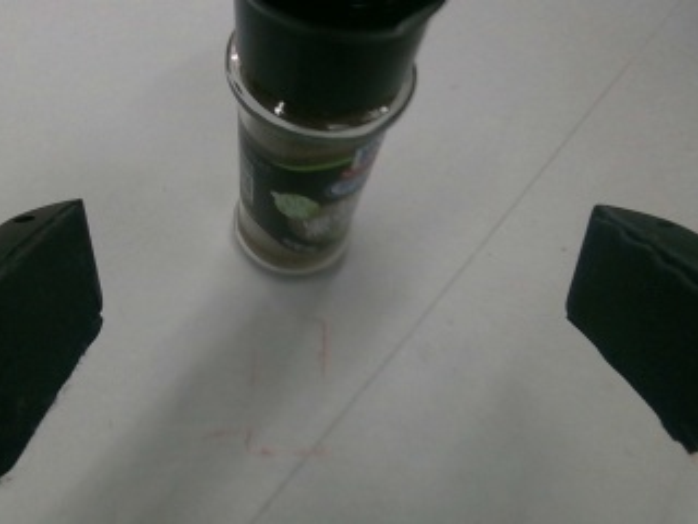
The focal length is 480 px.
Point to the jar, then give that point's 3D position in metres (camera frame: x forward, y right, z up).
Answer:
(310, 164), at (0.114, -0.009, 0.023)

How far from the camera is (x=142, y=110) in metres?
0.183

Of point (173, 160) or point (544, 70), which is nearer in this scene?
point (173, 160)

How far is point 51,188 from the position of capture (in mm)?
161

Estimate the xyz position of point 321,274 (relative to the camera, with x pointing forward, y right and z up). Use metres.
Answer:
(0.166, -0.010, -0.004)

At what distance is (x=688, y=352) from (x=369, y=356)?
0.097 m

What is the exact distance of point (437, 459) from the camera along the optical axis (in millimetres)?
145

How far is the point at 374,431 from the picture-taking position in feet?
0.477

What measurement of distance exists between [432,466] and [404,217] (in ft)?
0.286

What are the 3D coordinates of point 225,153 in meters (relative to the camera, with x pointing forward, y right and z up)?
(0.181, -0.048, 0.042)

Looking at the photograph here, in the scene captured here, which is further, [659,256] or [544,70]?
[544,70]

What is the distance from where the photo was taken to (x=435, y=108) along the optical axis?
212 mm

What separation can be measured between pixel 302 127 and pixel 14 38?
169 mm

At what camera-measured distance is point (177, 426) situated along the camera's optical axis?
0.134 meters

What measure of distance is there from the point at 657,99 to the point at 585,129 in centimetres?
4.9

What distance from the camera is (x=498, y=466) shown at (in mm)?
148

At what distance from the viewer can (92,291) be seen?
0.082 metres

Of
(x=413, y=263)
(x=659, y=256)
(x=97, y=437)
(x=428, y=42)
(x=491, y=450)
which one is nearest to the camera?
(x=659, y=256)
